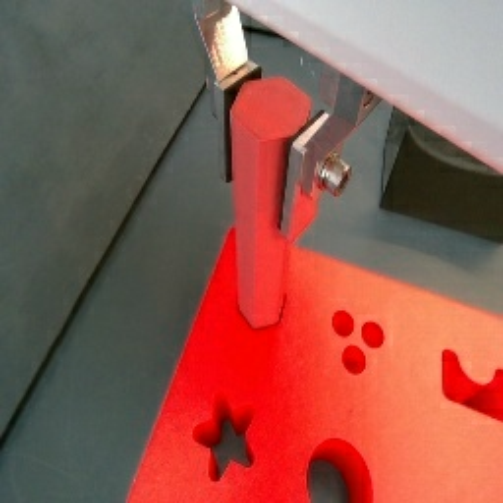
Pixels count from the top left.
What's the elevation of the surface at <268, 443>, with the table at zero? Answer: 49 mm.
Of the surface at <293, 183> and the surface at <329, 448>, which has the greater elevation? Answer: The surface at <293, 183>.
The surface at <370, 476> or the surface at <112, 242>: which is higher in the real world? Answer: The surface at <370, 476>.
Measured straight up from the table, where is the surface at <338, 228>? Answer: 0 mm.
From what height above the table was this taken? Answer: 240 mm.
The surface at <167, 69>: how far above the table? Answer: 34 mm.
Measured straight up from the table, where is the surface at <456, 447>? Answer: 49 mm.
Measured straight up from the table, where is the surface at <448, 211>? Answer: 18 mm.
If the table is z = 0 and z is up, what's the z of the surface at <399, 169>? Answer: 41 mm.
